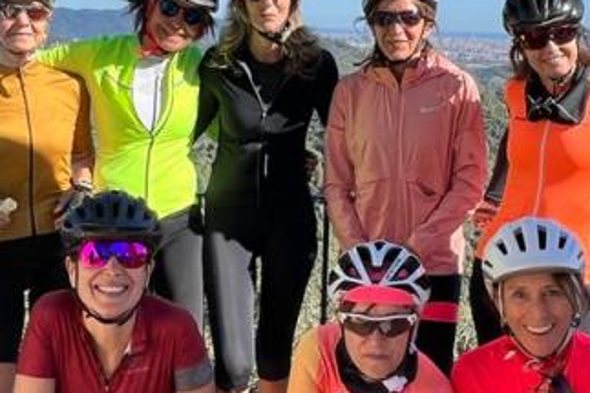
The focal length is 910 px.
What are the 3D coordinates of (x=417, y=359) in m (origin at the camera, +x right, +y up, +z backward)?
(0.45, -0.60, -3.36)

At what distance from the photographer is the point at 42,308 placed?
3.38 m

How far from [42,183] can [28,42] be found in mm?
657

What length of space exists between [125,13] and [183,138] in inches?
27.1

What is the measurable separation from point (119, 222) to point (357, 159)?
4.43 feet

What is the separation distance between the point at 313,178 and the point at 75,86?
127cm

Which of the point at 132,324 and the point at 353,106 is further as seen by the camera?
the point at 353,106

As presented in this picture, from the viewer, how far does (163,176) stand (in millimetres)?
4311

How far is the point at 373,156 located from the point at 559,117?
0.85 meters

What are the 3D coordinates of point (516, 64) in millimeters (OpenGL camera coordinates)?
(1039, 618, -4233)

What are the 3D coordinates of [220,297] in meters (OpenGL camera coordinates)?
(-0.35, -0.47, -4.32)

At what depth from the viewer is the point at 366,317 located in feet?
10.7

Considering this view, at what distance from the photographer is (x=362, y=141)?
4204mm

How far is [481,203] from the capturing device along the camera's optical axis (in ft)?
14.5

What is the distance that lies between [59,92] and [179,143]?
2.00 ft

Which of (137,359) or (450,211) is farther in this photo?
(450,211)

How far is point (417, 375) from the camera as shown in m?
3.30

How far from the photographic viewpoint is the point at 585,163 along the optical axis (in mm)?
3957

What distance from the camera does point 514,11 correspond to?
4.02 meters

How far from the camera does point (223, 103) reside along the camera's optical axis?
4.34 metres

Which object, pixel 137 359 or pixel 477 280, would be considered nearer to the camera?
pixel 137 359
